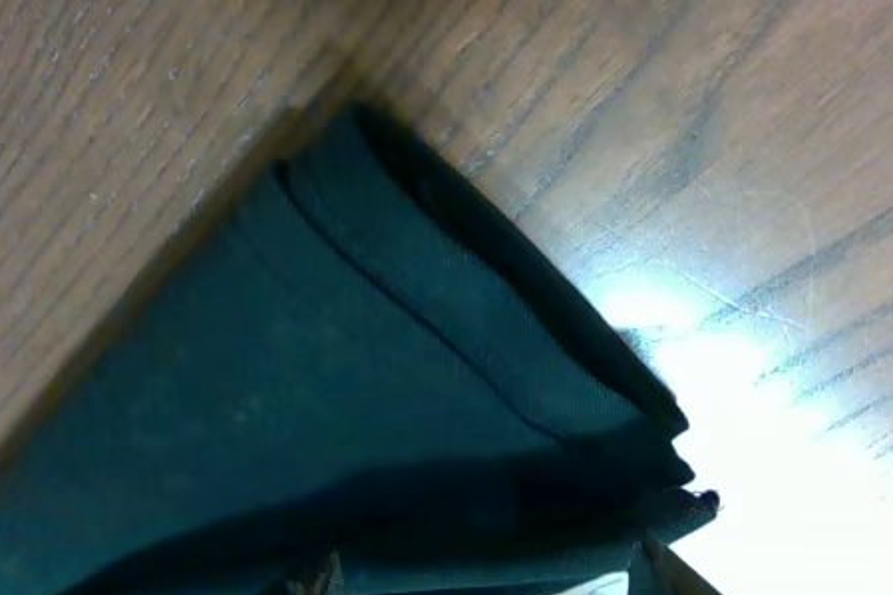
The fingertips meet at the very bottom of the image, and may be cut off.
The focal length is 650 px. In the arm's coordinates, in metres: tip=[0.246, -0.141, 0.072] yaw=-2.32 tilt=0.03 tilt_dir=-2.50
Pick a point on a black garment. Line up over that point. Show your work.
Black garment: pixel (370, 396)
Spot straight below the gripper: (474, 364)
Gap right in the image ≈ -0.027 m
Gap up in the image ≈ -0.010 m
Image right, in the arm's axes = (cos(yaw), sin(yaw)) = (cos(-2.32), sin(-2.32)) = (-0.681, -0.732)
Image up, in the arm's axes = (-sin(yaw), cos(yaw)) = (0.732, -0.681)
Move = gap right · image right + gap up · image up = -0.027 · (-0.681, -0.732) + (-0.010) · (0.732, -0.681) = (0.011, 0.027) m
New position = tip + move = (0.246, -0.141) + (0.011, 0.027) = (0.257, -0.114) m
Distance to move = √(0.011² + 0.027²) = 0.029 m
Lined up before moving (within 0.02 m)? 0.029 ≥ 0.02, so no
